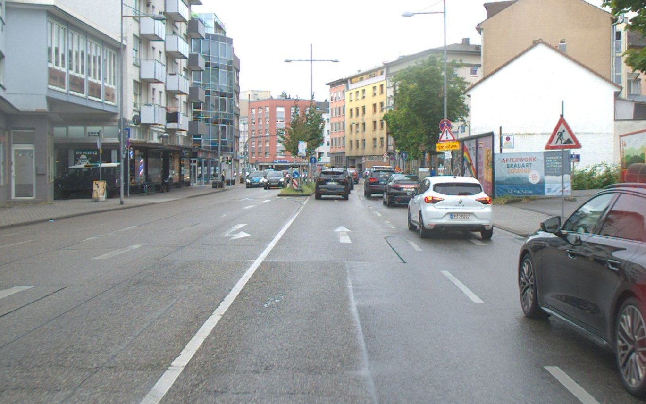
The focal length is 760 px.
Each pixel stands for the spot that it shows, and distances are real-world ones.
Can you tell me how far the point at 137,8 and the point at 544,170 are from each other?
30454 mm

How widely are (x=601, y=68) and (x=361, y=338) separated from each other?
59212mm

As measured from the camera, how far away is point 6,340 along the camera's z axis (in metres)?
7.01

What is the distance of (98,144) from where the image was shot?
4772 cm

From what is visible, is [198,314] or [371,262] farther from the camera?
[371,262]

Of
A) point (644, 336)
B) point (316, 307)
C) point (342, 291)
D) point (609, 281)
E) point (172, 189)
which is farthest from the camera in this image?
point (172, 189)

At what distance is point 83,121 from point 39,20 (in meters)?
12.7

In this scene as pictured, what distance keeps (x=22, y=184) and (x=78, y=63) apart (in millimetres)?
7809

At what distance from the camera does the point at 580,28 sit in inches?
2407

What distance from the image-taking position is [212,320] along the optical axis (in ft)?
25.9

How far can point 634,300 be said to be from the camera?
18.5 feet

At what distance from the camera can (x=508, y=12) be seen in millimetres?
62887

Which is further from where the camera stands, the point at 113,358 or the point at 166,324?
the point at 166,324

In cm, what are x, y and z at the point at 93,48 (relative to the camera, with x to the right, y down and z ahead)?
(-1278, -816, 4264)

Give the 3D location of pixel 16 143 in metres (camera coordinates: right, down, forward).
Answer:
(-14.20, -2.61, 35.71)

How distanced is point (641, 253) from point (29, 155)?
34.3 meters

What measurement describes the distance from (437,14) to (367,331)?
30817mm

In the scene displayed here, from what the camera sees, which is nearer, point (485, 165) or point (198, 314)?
point (198, 314)

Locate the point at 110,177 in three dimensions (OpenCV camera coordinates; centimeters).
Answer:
(-1262, -138, 4575)

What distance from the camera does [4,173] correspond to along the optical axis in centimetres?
3556

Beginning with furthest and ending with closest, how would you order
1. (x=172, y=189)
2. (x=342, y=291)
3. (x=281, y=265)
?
(x=172, y=189) → (x=281, y=265) → (x=342, y=291)

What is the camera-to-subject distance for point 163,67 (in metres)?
52.3

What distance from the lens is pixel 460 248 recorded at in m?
17.4
